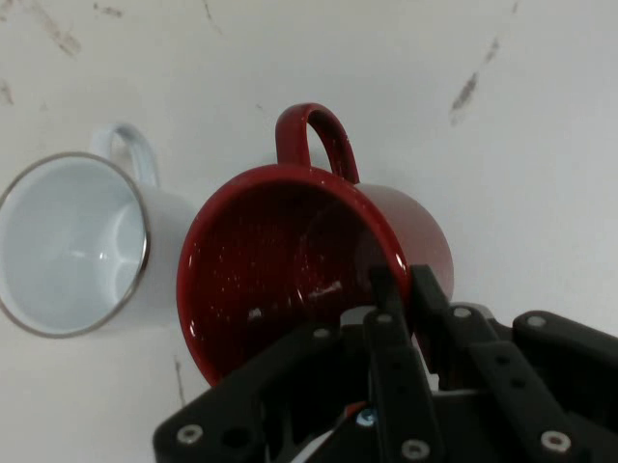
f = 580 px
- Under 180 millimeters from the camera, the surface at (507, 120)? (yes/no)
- No
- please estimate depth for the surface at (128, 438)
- Approx. 31.7 centimeters
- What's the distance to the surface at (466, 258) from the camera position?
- Approx. 28.3 centimeters
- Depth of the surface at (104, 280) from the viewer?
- Approx. 33.2 centimeters
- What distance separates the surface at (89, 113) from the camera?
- Approx. 35.6 centimeters
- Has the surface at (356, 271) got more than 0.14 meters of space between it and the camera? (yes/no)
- Yes
